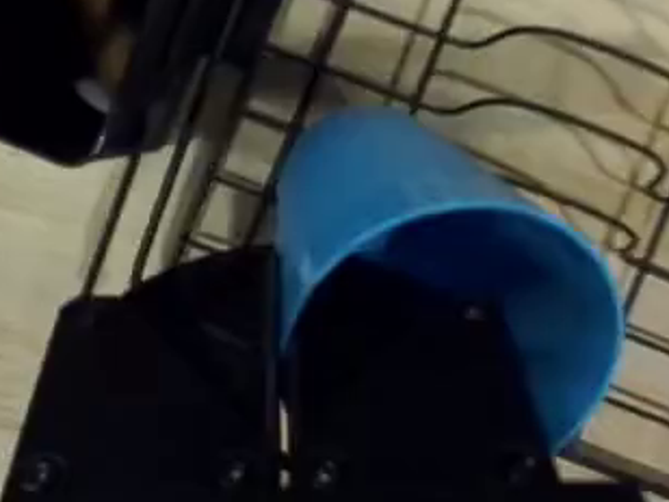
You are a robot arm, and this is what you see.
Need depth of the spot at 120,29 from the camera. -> 23.0 cm, roughly.
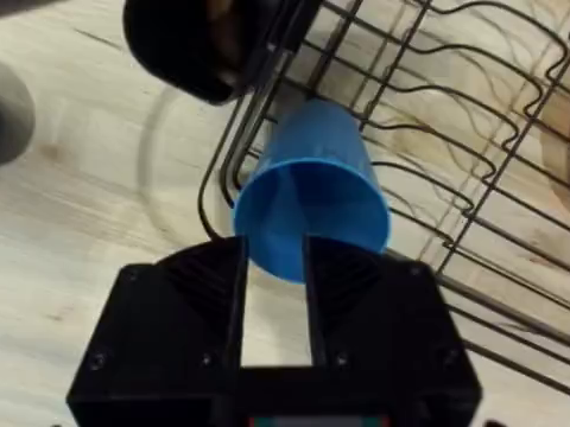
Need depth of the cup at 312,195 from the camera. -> 28.4 cm, roughly.
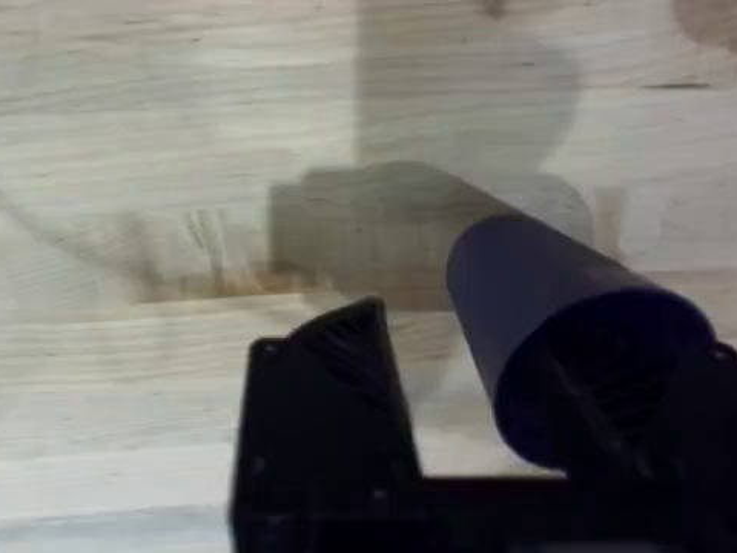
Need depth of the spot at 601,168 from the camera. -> 27.1 cm, roughly.
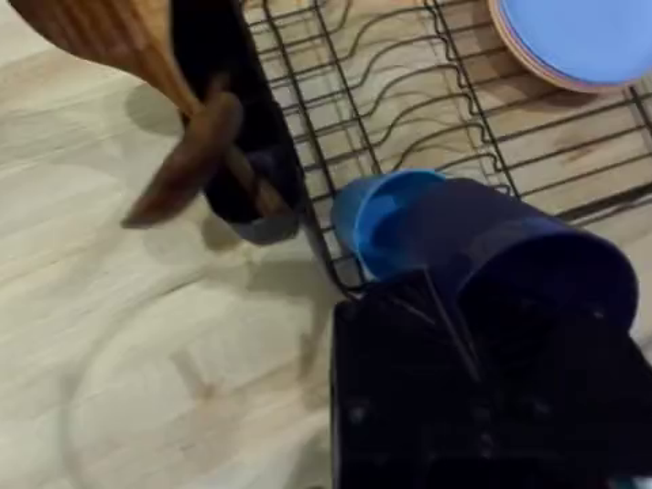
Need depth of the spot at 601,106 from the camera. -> 47.8 cm, roughly.
